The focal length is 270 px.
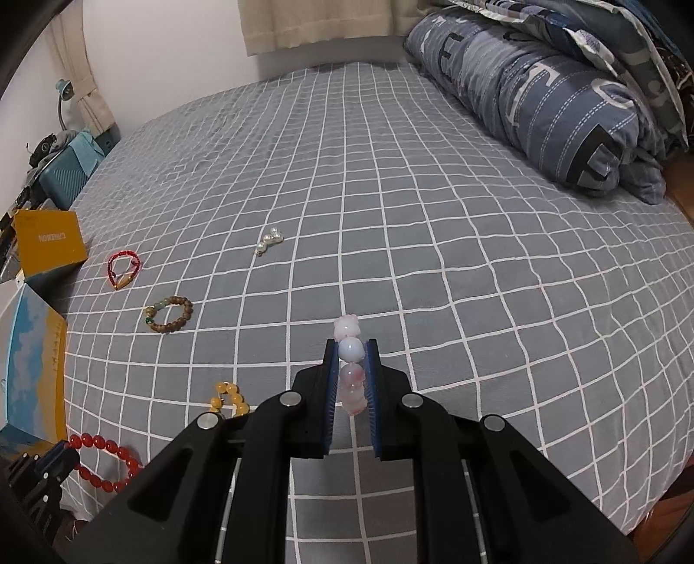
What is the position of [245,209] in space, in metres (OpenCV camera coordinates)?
(-0.159, -0.106, 0.357)

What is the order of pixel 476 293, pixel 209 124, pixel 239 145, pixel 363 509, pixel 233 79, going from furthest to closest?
pixel 233 79, pixel 209 124, pixel 239 145, pixel 476 293, pixel 363 509

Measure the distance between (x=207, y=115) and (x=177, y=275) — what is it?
797 mm

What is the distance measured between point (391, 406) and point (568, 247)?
30.4 centimetres

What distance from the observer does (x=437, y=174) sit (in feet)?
1.194

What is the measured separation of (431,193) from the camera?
1.082 ft

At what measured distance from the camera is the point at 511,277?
9.12 inches

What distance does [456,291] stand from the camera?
235 mm

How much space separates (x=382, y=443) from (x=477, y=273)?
0.218 metres

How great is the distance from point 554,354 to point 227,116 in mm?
1000

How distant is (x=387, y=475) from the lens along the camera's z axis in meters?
0.153

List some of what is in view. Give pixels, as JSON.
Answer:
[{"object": "pale pink bead bracelet", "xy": [347, 330]}]

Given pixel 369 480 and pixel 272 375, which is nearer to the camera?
pixel 369 480

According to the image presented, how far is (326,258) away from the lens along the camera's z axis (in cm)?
27.6

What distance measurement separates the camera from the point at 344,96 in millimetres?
653

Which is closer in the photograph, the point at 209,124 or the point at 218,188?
the point at 218,188

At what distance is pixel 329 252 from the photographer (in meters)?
0.280

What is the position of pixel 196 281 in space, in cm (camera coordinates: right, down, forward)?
(-18.5, -0.1, 27.5)
